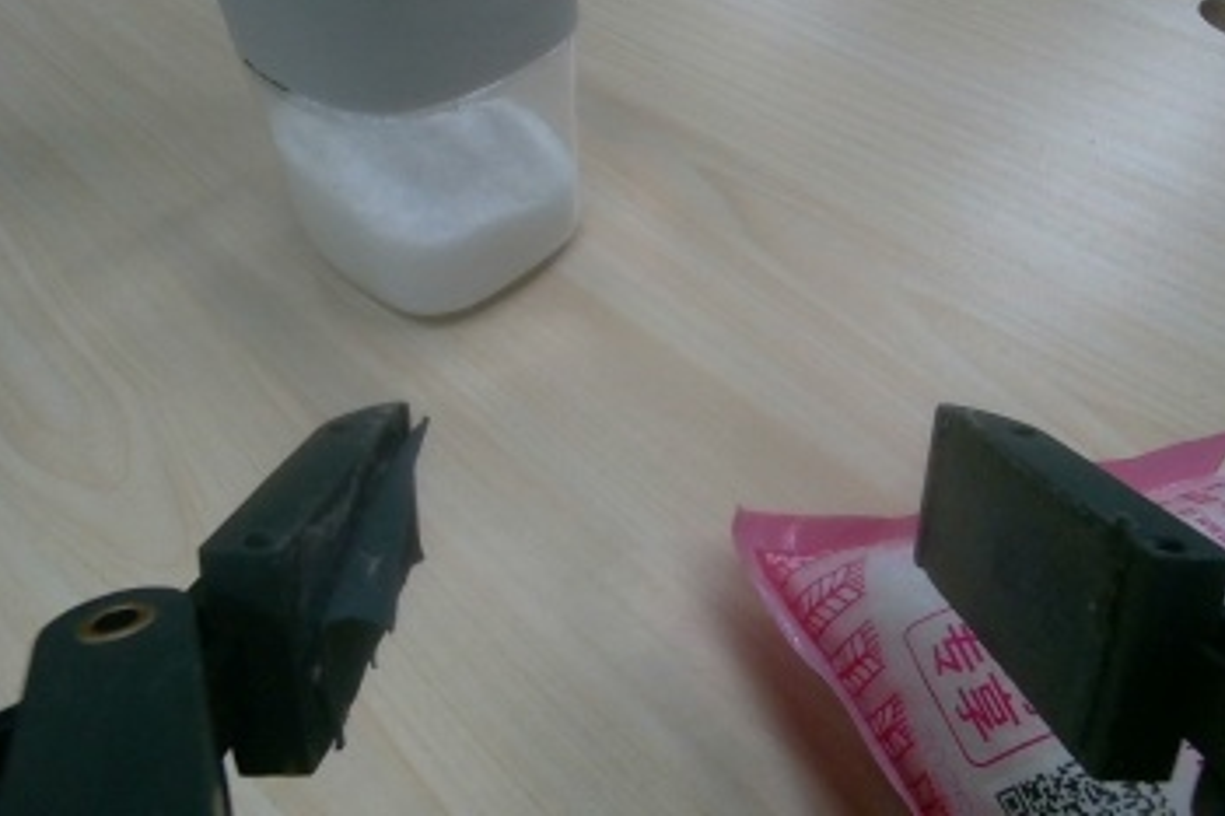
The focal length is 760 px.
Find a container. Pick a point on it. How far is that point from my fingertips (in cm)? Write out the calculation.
Where the fingertips would meet: at (657, 440), depth ≈ 11.2 cm
Container: at (411, 68), depth ≈ 16.1 cm
Forward = object depth - fingertip depth = 16.1 - 11.2 = 4.9 cm
Right of the fingertips ≈ -4.8 cm
Down from the fingertips ≈ -7.6 cm
Straight-line distance = sqrt(forward^2 + right^2 + down^2) = sqrt(4.9^2 + (-4.8)^2 + (-7.6)^2) = 10.2 cm
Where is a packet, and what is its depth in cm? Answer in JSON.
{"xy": [971, 754], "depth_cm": 12.0}
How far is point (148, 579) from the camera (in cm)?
17.1
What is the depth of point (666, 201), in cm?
25.0
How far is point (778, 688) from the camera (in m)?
0.157
